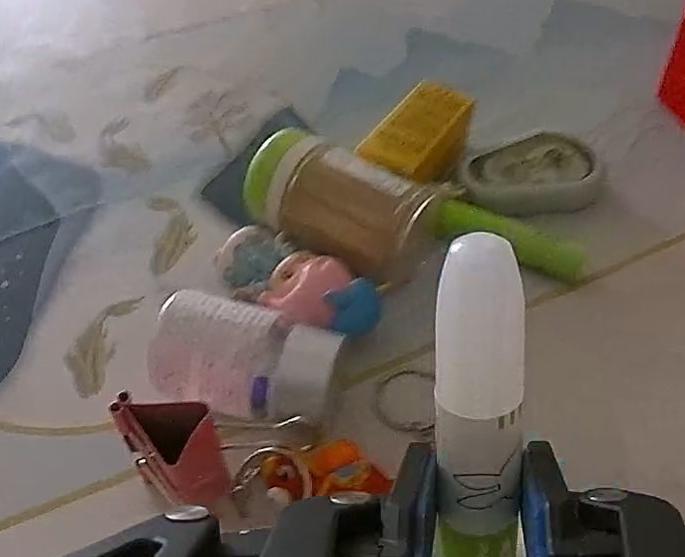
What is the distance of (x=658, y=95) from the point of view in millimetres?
426

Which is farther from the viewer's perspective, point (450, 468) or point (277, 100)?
point (277, 100)

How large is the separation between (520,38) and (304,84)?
6.04 inches

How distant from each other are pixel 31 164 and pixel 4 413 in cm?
15.2

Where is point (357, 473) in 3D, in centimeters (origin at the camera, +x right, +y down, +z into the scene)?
(0.4, 6.6, 24.9)

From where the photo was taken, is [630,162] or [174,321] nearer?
[174,321]

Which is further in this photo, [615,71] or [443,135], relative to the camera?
[615,71]

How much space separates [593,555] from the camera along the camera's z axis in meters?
0.09

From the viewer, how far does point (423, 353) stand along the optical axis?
0.30m

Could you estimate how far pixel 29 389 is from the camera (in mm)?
287

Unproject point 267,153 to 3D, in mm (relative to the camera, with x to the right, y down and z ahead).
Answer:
(-33, -53, 318)

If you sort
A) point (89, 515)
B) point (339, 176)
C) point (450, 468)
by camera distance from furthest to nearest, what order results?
point (339, 176) → point (89, 515) → point (450, 468)

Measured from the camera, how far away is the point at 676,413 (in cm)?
28.2

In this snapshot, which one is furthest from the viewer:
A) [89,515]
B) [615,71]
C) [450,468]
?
[615,71]

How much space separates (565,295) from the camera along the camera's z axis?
1.059 feet

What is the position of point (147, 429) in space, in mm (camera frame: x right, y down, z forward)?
(-63, 47, 228)

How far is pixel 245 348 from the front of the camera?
0.26 m

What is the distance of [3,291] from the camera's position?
0.32 metres

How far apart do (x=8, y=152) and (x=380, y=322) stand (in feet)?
0.76

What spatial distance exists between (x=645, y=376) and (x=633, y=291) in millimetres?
48

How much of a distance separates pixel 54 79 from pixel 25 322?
7.32 inches

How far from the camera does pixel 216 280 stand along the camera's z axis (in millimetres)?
326

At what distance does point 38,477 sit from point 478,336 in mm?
209
